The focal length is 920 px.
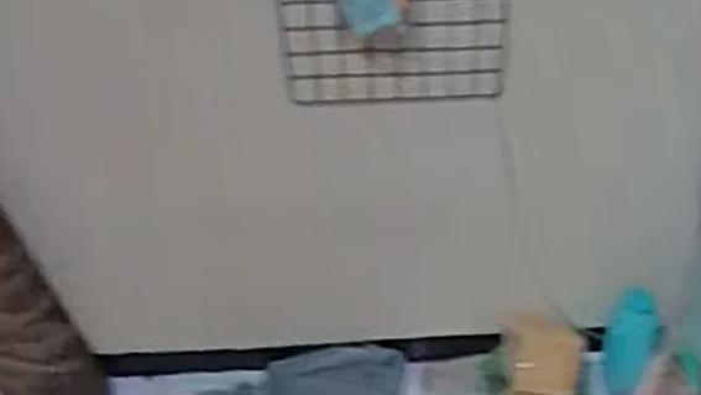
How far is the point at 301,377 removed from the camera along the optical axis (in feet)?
5.690

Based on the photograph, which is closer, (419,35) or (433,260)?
(419,35)

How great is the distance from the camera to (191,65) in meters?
1.464

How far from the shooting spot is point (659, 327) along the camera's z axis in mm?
1691

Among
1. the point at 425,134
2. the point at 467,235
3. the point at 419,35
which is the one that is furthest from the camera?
the point at 467,235

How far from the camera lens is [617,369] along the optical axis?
175.3 cm

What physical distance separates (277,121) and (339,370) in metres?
0.523

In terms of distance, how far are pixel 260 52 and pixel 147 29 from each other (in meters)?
0.165

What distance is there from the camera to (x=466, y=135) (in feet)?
5.075

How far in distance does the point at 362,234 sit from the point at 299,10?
0.508 metres

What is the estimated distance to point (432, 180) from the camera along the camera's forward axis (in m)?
1.621

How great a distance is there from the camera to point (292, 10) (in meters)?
1.339

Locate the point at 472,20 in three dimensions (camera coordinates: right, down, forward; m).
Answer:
(0.184, -0.263, 1.382)

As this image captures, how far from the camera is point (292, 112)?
149.4 centimetres

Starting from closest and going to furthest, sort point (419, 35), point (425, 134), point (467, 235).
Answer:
point (419, 35) < point (425, 134) < point (467, 235)

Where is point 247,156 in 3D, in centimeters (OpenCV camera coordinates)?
(-17.1, -6.8, 159.7)

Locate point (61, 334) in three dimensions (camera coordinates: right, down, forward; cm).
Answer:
(-48.6, 23.4, 159.9)

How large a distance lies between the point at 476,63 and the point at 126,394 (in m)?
0.916

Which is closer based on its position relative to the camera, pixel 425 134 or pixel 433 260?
pixel 425 134

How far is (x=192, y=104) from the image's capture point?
1536 millimetres

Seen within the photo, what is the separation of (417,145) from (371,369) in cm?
49.1

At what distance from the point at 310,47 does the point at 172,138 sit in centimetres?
34.4

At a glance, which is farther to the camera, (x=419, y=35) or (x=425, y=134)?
(x=425, y=134)
